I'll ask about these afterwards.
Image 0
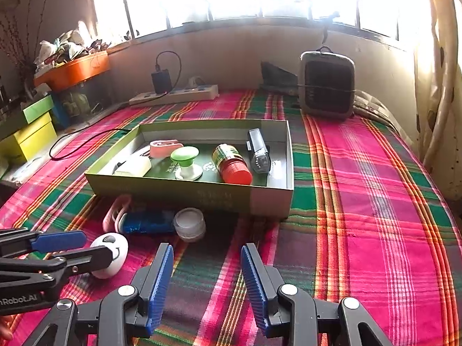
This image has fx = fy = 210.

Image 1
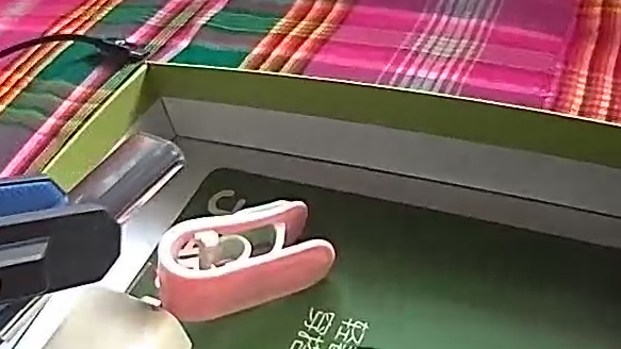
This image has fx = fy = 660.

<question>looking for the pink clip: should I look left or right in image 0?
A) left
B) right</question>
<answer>A</answer>
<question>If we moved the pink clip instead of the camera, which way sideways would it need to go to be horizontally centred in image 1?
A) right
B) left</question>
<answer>A</answer>
